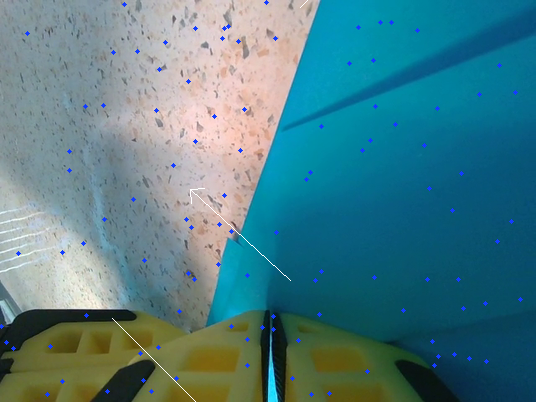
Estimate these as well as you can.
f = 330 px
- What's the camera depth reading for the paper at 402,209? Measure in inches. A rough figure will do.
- 2in
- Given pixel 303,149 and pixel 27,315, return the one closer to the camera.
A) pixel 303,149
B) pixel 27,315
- A) pixel 303,149
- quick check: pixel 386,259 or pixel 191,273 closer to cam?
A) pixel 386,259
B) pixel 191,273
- A) pixel 386,259
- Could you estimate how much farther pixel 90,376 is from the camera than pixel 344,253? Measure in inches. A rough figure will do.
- 1in
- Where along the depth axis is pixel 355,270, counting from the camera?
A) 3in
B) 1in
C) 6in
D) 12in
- A) 3in
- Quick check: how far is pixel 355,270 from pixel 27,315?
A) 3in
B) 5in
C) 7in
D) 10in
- B) 5in
